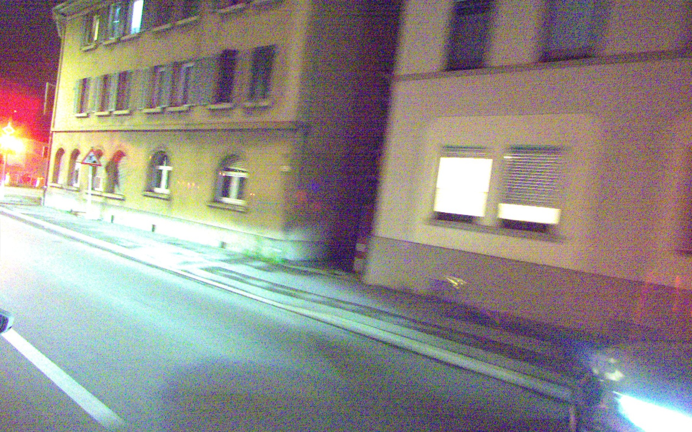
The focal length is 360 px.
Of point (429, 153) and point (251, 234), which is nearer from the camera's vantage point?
point (429, 153)

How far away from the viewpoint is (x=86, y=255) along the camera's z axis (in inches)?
325

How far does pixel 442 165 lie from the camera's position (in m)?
8.00

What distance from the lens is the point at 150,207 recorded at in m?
13.6

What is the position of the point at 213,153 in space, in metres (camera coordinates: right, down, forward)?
(-4.47, -2.31, 11.81)

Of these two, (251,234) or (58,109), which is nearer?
(251,234)

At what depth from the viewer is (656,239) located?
19.1 ft

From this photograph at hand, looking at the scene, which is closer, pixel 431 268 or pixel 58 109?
pixel 431 268

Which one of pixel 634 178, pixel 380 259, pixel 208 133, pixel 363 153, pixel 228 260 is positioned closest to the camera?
pixel 634 178

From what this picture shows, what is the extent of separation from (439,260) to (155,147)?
11709mm

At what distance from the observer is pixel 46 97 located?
1894 centimetres

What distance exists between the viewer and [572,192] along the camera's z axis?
6449 mm

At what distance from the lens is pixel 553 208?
6771 millimetres

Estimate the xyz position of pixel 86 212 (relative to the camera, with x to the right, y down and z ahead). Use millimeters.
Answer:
(-11917, -596, 16224)

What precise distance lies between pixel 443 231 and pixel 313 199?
4.74m

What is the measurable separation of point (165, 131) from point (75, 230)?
442cm

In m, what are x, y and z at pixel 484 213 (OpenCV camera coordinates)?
(2.78, -0.24, 7.24)

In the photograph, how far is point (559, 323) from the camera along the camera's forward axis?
21.0 feet

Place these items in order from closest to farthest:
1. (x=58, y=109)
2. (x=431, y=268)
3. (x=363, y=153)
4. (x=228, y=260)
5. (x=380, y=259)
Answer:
1. (x=431, y=268)
2. (x=380, y=259)
3. (x=228, y=260)
4. (x=363, y=153)
5. (x=58, y=109)

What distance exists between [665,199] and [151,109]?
1564cm

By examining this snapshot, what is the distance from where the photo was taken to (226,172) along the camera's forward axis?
11.8 metres

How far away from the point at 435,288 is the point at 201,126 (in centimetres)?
934

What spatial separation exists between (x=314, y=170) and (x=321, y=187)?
25.7 inches
